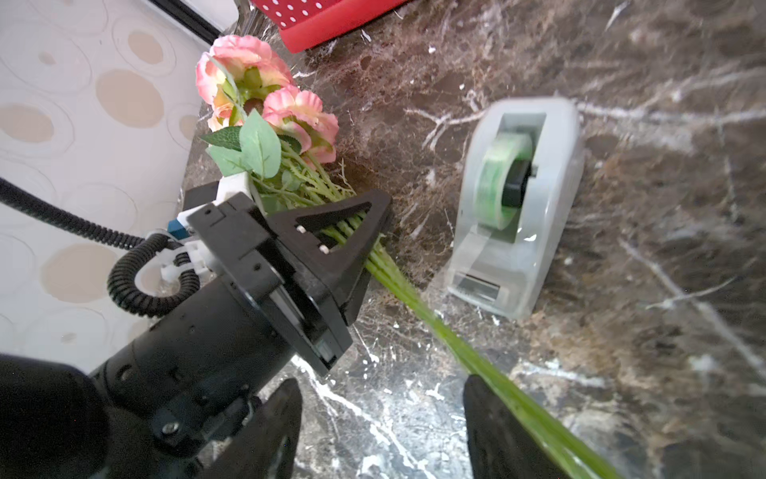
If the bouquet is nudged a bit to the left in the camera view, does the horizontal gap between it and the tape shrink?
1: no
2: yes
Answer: 1
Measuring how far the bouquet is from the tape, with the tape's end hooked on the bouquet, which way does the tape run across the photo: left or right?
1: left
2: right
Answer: 2
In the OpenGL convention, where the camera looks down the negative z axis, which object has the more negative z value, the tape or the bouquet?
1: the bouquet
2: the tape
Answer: 1
